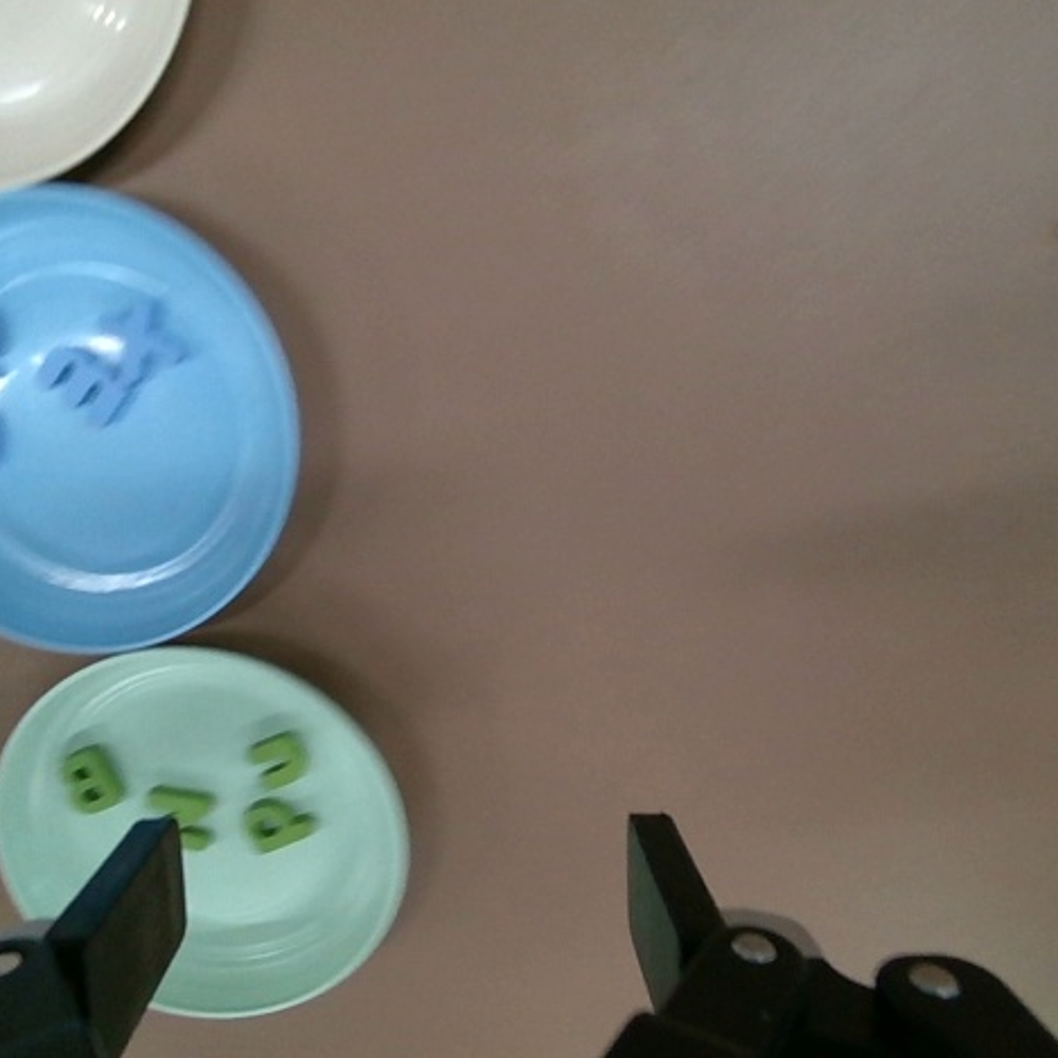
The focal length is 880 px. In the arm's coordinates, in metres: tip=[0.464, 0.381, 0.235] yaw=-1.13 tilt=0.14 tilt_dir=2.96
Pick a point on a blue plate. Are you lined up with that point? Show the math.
Blue plate: pixel (71, 420)
Spot straight below the gripper: (479, 531)
Offset right in the picture ≈ -0.183 m
Offset up in the picture ≈ 0.051 m
Picture right, in the arm's axes = (cos(yaw), sin(yaw)) = (cos(-1.13), sin(-1.13)) = (0.427, -0.904)
Picture up, in the arm's axes = (-sin(yaw), cos(yaw)) = (0.904, 0.427)
Move = offset right * picture right + offset up * picture up = -0.183 * (0.427, -0.904) + 0.051 * (0.904, 0.427) = (-0.032, 0.187) m
Target = tip + move = (0.464, 0.381) + (-0.032, 0.187) = (0.432, 0.568) m
Length of the move = sqrt((-0.032)^2 + 0.187^2) = 0.190 m
Lined up (within 0.02 m)? 0.190 >= 0.02, so no
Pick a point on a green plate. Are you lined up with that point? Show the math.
Green plate: pixel (217, 741)
Spot straight below the gripper: (479, 531)
Offset right in the picture ≈ -0.127 m
Offset up in the picture ≈ -0.104 m
Picture right, in the arm's axes = (cos(yaw), sin(yaw)) = (cos(-1.13), sin(-1.13)) = (0.427, -0.904)
Picture up, in the arm's axes = (-sin(yaw), cos(yaw)) = (0.904, 0.427)
Move = offset right * picture right + offset up * picture up = -0.127 * (0.427, -0.904) + (-0.104) * (0.904, 0.427) = (-0.148, 0.070) m
Target = tip + move = (0.464, 0.381) + (-0.148, 0.070) = (0.316, 0.451) m
Length of the move = sqrt((-0.148)^2 + 0.070^2) = 0.164 m
Lined up (within 0.02 m)? 0.164 >= 0.02, so no
